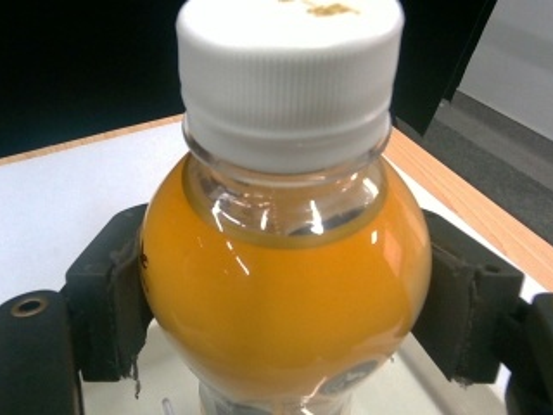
(1) Range to the white cap @ (289, 66), in metres? Digits only.
Solution: 0.050
(2) nearer the camera? the surface at (123, 165) or the surface at (97, 353)
Solution: surface at (97, 353)
(3) What's the camera's distance to the surface at (232, 343), in metres? Digits only.
Solution: 0.067
(4) Estimate the real-world distance between the surface at (289, 197) and the white cap @ (289, 66). (Unit: metres) Digits only.
Solution: 0.022
